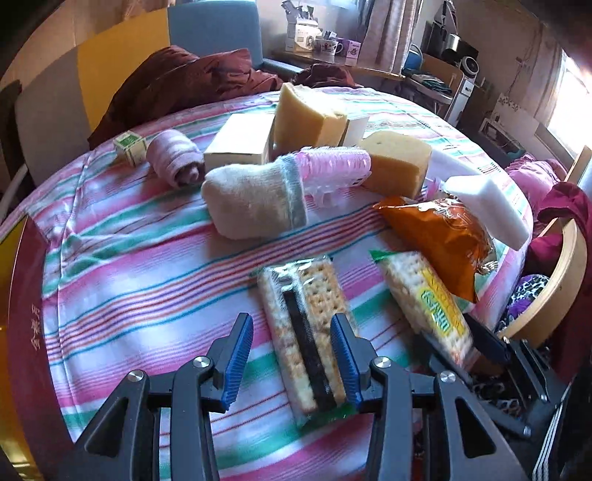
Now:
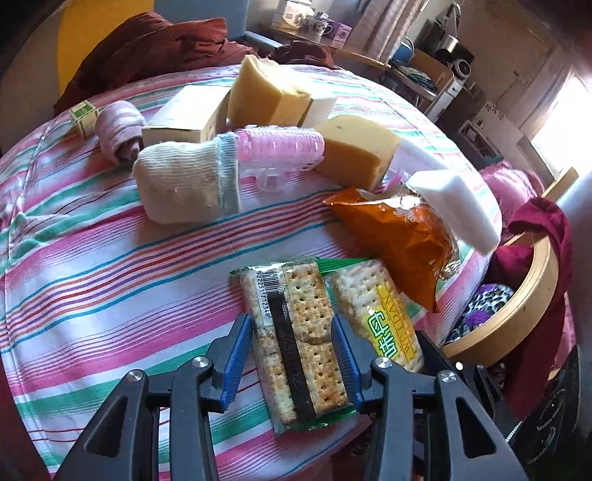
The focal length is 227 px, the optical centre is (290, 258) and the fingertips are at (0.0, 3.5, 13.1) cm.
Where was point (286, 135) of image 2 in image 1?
[339, 154]
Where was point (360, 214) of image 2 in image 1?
[405, 216]
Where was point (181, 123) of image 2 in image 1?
[238, 149]
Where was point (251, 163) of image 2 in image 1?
[310, 181]
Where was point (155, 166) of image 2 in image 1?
[227, 186]
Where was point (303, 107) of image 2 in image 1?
[343, 128]
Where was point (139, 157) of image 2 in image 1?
[207, 178]
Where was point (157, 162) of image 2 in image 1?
[228, 182]
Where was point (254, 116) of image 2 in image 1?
[300, 139]
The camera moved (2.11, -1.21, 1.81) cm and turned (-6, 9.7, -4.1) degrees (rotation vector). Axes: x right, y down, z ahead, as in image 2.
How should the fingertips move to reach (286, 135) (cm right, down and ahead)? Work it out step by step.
Match in image 1: (339, 154)
Lens distortion: too large to triangulate
Depth: about 15.1 cm
Right of the camera: about -0.3 cm
Down from the camera: about -9.1 cm
From the fingertips = (right, down, depth) - fingertips = (-0.3, -9.1, 15.1) - (0.0, 3.5, 13.1) = (-0.3, -12.6, 2.0) cm
Is that point where the fingertips would close? no
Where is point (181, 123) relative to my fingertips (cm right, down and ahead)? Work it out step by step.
Match in image 1: (238, 149)
Lens distortion: too large to triangulate
Depth: about 14.0 cm
Right of the camera: about -8.6 cm
Down from the camera: about -10.6 cm
From the fingertips = (right, down, depth) - fingertips = (-8.6, -10.6, 14.0) - (0.0, 3.5, 13.1) = (-8.6, -14.1, 0.9) cm
Is that point where the fingertips would close? no
